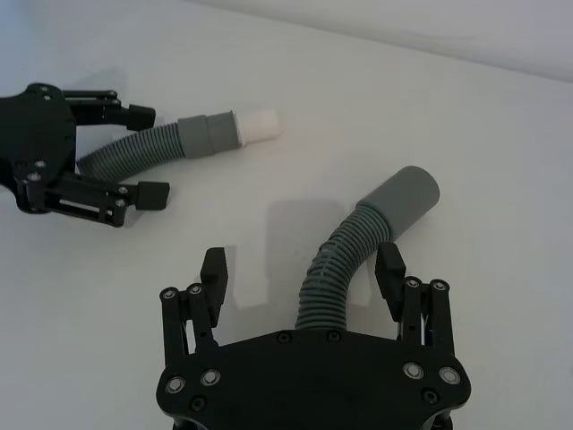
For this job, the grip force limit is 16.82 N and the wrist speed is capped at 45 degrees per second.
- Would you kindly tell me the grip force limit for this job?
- The grip force limit is 16.82 N.
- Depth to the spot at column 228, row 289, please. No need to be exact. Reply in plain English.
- Somewhere near 7 inches.
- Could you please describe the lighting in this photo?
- The lighting is soft and rather dim, with faint shadows on the pale surface.
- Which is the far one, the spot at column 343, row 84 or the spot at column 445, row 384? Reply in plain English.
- Farther: the spot at column 343, row 84
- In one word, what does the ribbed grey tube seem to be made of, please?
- Plastic
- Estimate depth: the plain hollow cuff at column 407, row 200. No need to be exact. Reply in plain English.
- Roughly 7 inches from the viewpoint.
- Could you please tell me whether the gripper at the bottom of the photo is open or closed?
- It is open.
